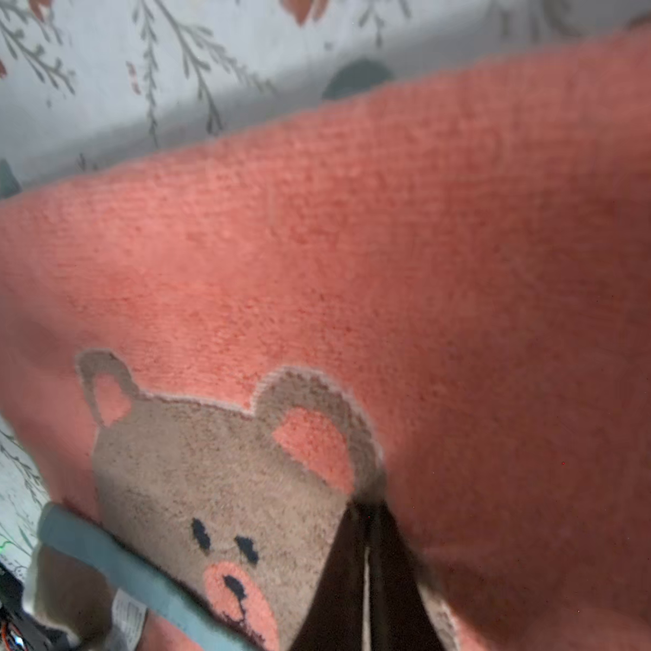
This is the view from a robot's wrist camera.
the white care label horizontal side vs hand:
left
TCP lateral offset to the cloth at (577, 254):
right: 32 millimetres
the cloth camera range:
54 millimetres
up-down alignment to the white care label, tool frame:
down: 94 millimetres
